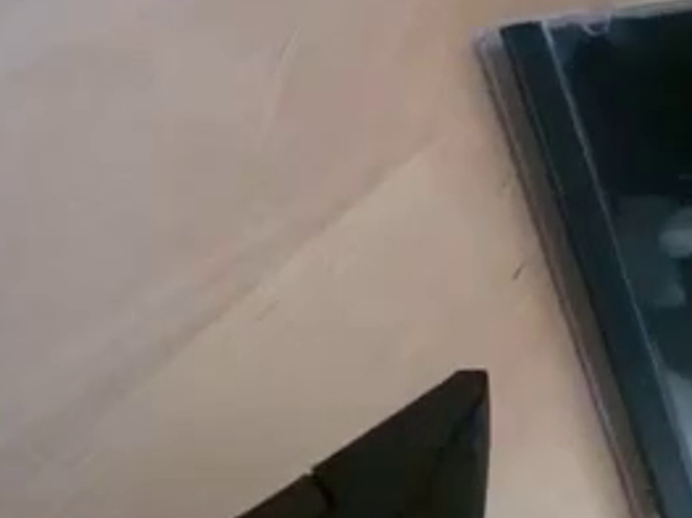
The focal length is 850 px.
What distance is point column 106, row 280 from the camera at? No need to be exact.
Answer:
The camera is separated from point column 106, row 280 by 142 millimeters.
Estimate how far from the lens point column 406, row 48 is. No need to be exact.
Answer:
Point column 406, row 48 has a depth from the camera of 180 millimeters.
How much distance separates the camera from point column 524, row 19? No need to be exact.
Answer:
Point column 524, row 19 lies at roughly 200 millimeters from the camera.
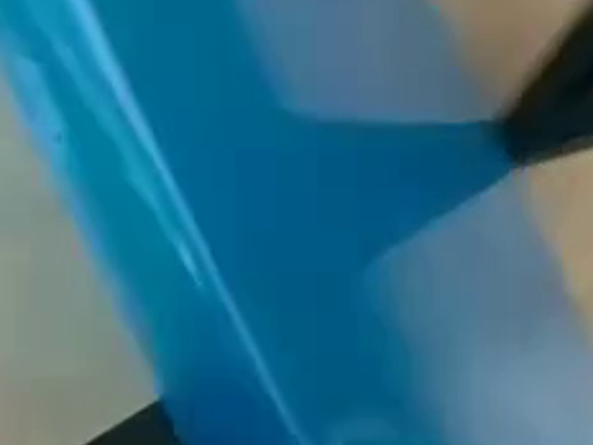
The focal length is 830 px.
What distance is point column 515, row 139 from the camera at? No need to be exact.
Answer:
The camera is separated from point column 515, row 139 by 199 millimeters.
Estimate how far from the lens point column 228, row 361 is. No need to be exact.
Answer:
Point column 228, row 361 has a depth from the camera of 85 millimeters.
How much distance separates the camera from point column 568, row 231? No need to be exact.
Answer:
Point column 568, row 231 lies at roughly 218 millimeters from the camera.
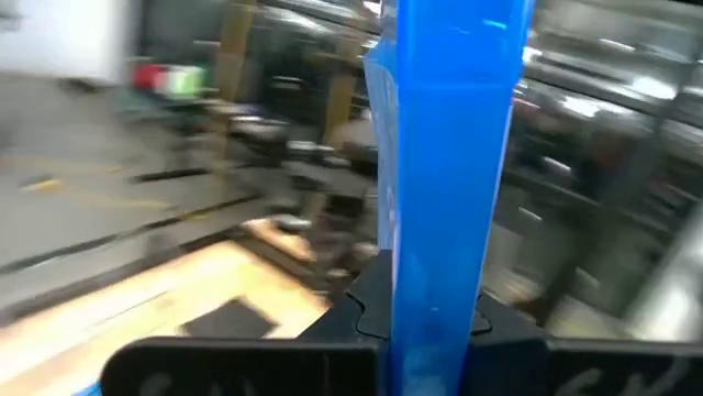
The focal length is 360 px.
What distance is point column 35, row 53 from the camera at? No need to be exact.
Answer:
The camera is separated from point column 35, row 53 by 3660 millimeters.
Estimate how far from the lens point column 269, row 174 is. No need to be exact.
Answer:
Point column 269, row 174 has a depth from the camera of 3874 millimeters.
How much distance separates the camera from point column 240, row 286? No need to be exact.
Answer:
Point column 240, row 286 lies at roughly 804 millimeters from the camera.
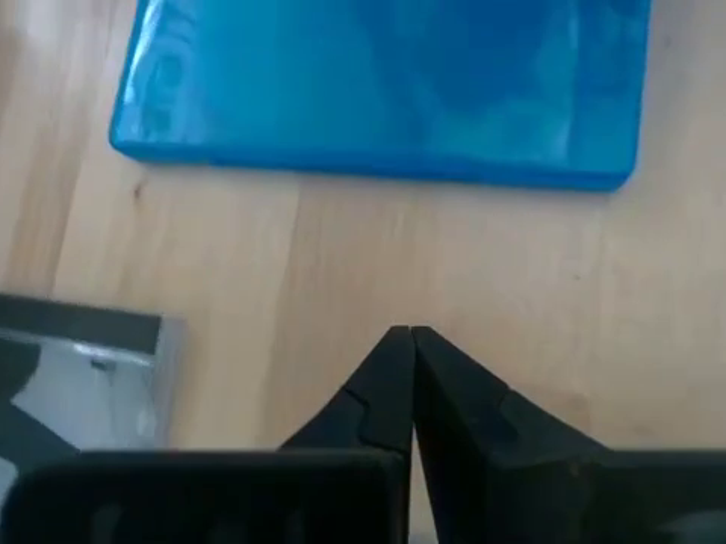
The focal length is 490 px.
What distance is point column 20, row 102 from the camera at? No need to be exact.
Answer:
The camera is separated from point column 20, row 102 by 208 millimeters.
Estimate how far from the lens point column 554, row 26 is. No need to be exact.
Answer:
Point column 554, row 26 has a depth from the camera of 138 millimeters.
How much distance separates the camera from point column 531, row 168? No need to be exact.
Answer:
Point column 531, row 168 lies at roughly 135 millimeters from the camera.
